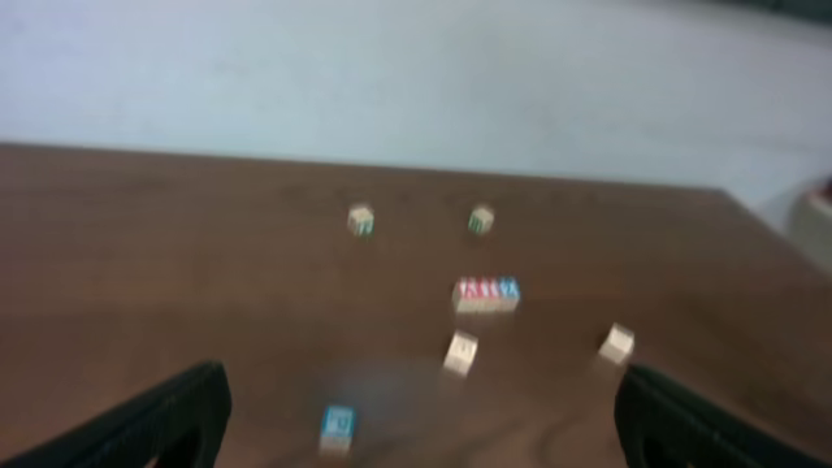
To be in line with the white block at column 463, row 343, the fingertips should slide 5.4 cm right.
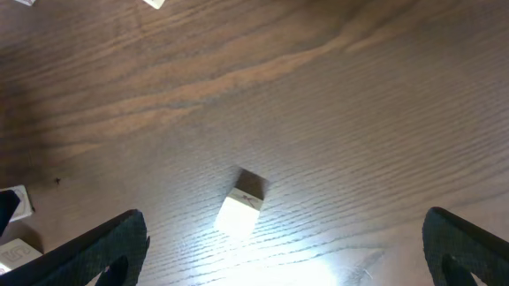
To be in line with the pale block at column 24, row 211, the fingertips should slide 25.0 cm left.
